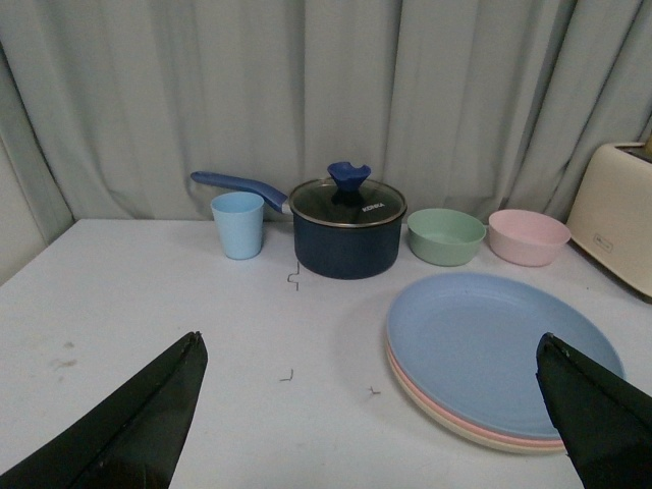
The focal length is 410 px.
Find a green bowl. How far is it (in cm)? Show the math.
Position in the image: (446, 228)
Edge pixels: (409, 237), (484, 237)
Size in pixels = 484 - 409 = 75 px
Real size ~ 11.1 cm
Depth = focal length * real size / size in pixels = 410 * 11.1 / 75 = 60.7 cm
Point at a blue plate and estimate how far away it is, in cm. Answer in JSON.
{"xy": [465, 331], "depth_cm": 46.7}
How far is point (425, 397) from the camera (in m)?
0.368
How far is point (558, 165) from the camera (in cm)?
65.0
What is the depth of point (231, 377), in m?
0.418
